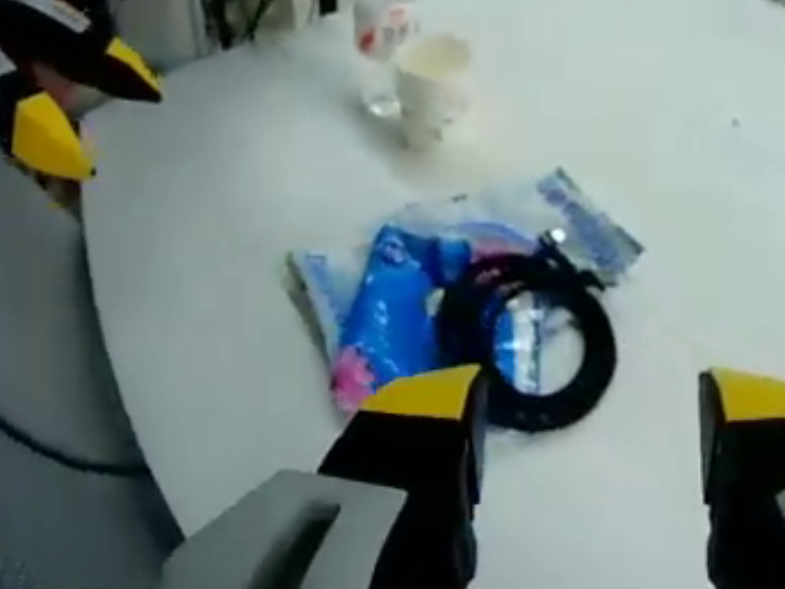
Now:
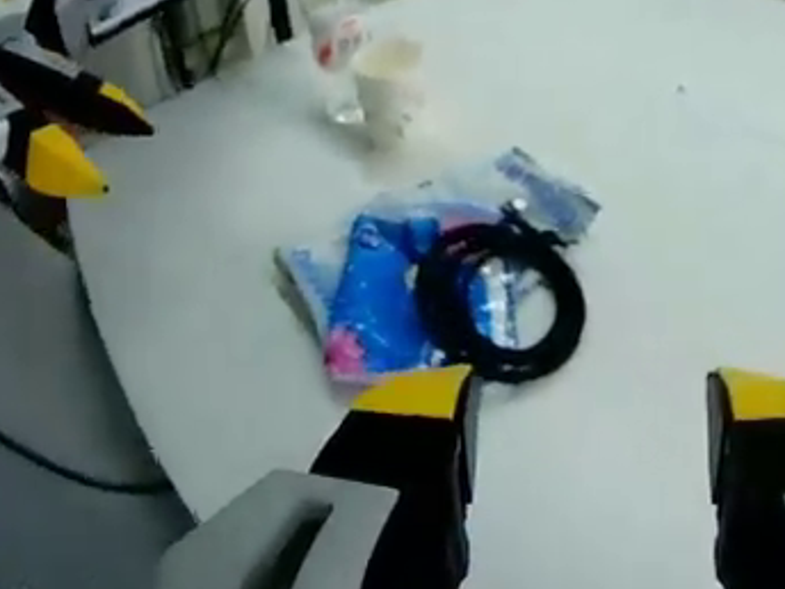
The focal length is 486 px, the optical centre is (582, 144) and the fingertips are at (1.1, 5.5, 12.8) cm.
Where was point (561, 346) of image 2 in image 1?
[586, 395]
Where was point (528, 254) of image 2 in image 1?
[561, 291]
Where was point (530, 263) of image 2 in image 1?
[562, 301]
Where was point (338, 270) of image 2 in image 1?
[356, 281]
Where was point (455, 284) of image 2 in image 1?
[481, 316]
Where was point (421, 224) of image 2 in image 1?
[451, 246]
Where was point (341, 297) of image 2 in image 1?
[355, 314]
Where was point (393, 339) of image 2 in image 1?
[407, 367]
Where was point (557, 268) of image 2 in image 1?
[591, 309]
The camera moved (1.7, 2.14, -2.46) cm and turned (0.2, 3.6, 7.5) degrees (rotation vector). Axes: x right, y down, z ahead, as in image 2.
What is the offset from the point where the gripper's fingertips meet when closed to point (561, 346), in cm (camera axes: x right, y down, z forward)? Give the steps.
Match in image 1: (586, 395)
Lens distortion: too large to triangulate
Depth by eye ≈ 26.9 cm
Right of the camera ≈ -1.2 cm
Down from the camera ≈ 11.9 cm
Offset = (right, down, depth) - fingertips = (-1.2, 11.9, 26.9) - (1.1, 5.5, 12.8) = (-2.3, 6.4, 14.1) cm
Would closing now pinch that exact spot? no
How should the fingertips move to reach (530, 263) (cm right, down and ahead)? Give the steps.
Match in image 1: (562, 301)
Lens distortion: small
Without the rotation = (562, 301) rotated by (-0.2, -3.6, -7.5) degrees = (552, 307)
Parallax in y = 307 - 263 = 44 px
Pixels from centre = 307 - 144 = 163 px
Depth = (focal length * move down - pixels from centre * move ahead) / parallax = (486 * 2.14 - 163 * (-2.46)) / 44 = (1040.04 - (-400.98)) / 44 = 1441.02 / 44 = 32.8 cm
Right of the camera ≈ -3.6 cm
Down from the camera ≈ 8.2 cm
Offset = (right, down, depth) - fingertips = (-3.6, 8.2, 32.8) - (1.1, 5.5, 12.8) = (-4.7, 2.7, 20.0) cm
Would closing now pinch that exact spot? no
